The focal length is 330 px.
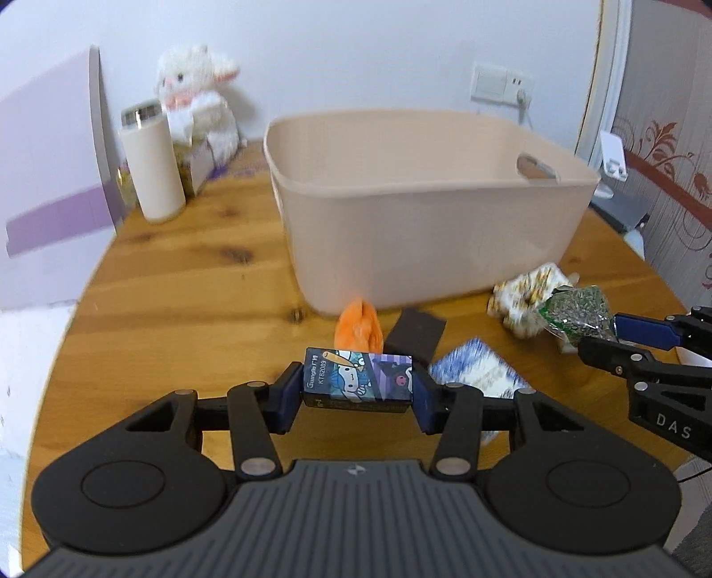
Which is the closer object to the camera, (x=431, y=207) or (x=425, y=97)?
(x=431, y=207)

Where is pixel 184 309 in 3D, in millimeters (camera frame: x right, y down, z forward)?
(-151, 17, 264)

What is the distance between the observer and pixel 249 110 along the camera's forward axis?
555mm

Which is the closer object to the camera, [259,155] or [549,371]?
[549,371]

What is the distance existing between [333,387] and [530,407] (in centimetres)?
7.8

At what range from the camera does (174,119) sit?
1.251 ft

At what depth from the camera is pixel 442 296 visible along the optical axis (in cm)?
26.4

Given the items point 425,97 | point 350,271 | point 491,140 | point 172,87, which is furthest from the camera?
point 425,97

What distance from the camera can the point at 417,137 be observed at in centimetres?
35.8

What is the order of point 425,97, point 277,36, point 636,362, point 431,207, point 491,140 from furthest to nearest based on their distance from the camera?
point 425,97 > point 277,36 > point 491,140 > point 431,207 > point 636,362

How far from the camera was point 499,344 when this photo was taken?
245mm

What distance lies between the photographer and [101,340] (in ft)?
0.759

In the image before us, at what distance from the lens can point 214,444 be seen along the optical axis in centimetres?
18.1

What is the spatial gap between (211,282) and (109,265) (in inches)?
6.05

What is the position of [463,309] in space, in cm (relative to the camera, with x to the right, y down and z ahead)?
(9.0, 1.6, 27.1)

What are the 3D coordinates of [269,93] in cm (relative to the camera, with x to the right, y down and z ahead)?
(-16.9, -37.7, 54.1)

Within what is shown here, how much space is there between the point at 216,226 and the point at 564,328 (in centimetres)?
36.1

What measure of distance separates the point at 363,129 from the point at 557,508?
365 millimetres

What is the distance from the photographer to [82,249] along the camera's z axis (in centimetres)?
52.2

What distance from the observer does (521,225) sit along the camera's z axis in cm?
22.5

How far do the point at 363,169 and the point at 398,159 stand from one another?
0.044 meters

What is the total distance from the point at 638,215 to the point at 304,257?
2.502 feet

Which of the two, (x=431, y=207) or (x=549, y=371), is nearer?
(x=431, y=207)
